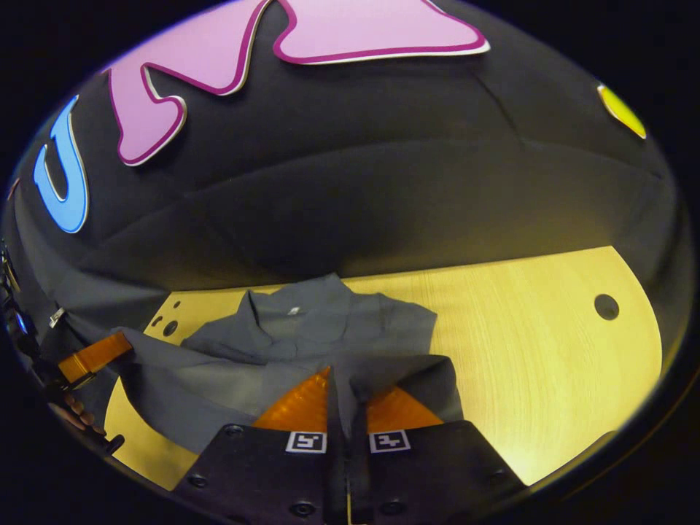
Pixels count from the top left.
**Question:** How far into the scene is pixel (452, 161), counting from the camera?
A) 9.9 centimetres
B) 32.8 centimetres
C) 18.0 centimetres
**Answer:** C

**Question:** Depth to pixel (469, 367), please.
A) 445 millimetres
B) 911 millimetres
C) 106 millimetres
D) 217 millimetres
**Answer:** D

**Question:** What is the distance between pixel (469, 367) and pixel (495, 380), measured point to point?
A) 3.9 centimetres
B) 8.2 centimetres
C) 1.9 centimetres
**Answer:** A

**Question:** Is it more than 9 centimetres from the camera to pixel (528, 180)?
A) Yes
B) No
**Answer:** A

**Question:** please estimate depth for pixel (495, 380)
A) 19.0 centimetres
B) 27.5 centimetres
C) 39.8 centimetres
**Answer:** A

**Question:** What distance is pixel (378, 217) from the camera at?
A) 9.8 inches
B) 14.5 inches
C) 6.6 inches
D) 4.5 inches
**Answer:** A

